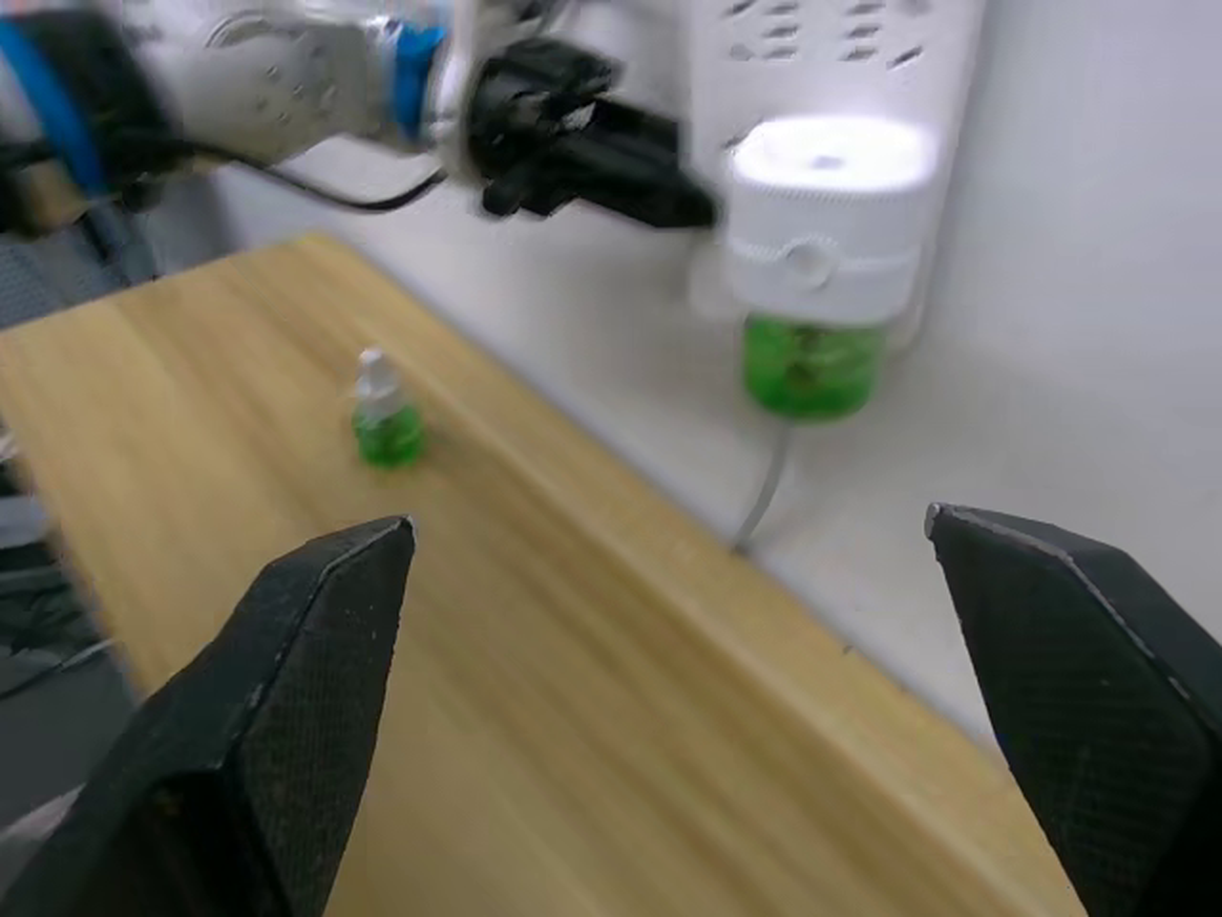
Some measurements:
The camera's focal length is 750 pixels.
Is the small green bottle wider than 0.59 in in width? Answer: Yes
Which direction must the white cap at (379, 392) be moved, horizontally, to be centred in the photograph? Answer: right
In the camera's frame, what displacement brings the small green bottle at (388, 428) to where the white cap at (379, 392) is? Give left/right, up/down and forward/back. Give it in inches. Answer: 0.1 left / 0.9 up / 0.5 back
